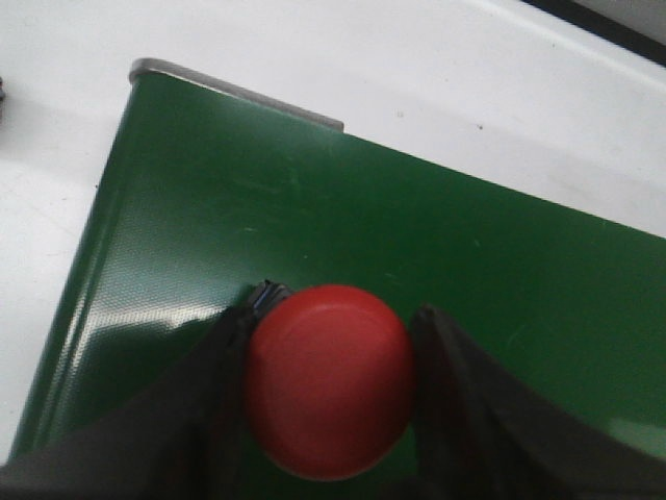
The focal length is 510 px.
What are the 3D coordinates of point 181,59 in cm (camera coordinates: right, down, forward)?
(-7.8, -8.5, 26.1)

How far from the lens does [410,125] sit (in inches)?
11.80

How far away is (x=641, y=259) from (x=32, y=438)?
253 mm

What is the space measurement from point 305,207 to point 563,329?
0.123 meters

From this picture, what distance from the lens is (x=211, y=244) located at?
0.177 m

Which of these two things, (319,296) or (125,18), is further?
(125,18)

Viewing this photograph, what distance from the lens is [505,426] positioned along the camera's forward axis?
0.075 meters

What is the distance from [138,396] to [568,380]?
0.617ft

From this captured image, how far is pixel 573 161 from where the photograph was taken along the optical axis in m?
0.337

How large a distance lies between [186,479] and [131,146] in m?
0.130

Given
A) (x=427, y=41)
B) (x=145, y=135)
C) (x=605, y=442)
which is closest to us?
(x=605, y=442)

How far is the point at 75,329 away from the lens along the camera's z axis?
0.158m

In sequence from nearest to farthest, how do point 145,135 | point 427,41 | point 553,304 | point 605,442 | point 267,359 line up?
point 605,442
point 267,359
point 145,135
point 553,304
point 427,41

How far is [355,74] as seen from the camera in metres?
0.295

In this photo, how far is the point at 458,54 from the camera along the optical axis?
32.5 cm

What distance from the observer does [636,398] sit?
223 mm

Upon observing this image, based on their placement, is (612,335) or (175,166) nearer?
(175,166)

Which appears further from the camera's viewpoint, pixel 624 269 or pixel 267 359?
pixel 624 269

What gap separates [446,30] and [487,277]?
0.609 ft

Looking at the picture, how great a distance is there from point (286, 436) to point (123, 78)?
204 millimetres

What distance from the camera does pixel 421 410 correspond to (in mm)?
113

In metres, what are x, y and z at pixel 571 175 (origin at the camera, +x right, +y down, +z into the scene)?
(0.154, -0.033, 0.334)

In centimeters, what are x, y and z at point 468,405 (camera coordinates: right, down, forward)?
(2.3, 3.0, 8.6)
